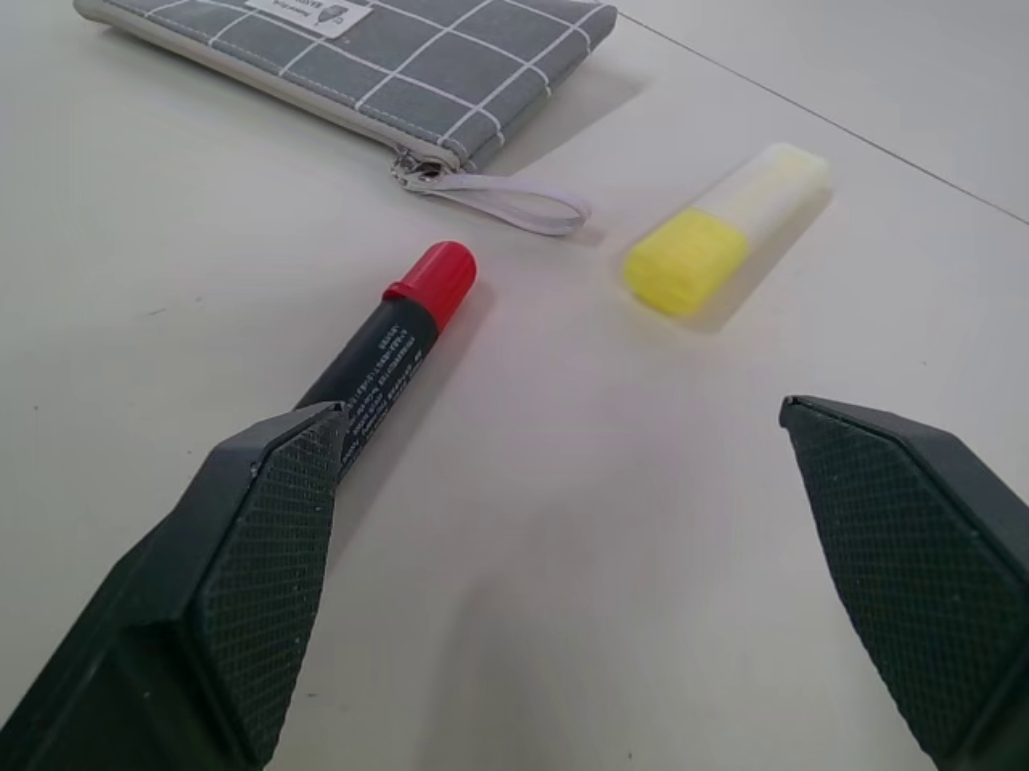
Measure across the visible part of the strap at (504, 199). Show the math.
Actual span: about 6.3 cm
Opposite edges: (404, 175), (585, 220)
Apparent span = sqrt((585 - 404)^2 + (220 - 175)^2) = 187 px
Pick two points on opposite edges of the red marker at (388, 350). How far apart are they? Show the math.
Actual span: about 1.6 cm
Opposite edges: (361, 330), (415, 370)
Apparent span = sqrt((415 - 361)^2 + (370 - 330)^2) = 67 px
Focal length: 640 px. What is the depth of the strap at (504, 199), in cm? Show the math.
Depth = focal length * actual span / apparent span = 640 * 6.3 / 187 = 21.6 cm
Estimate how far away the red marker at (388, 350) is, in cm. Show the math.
Depth = focal length * actual span / apparent span = 640 * 1.6 / 67 = 15.3 cm
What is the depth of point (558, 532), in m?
0.142
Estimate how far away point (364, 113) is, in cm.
22.0
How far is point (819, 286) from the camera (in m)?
0.212
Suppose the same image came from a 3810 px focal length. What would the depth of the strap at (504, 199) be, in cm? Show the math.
Depth = focal length * actual span / apparent span = 3810 * 6.3 / 187 = 128.4 cm
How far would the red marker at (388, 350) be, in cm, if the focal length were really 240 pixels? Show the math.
Depth = focal length * actual span / apparent span = 240 * 1.6 / 67 = 5.7 cm
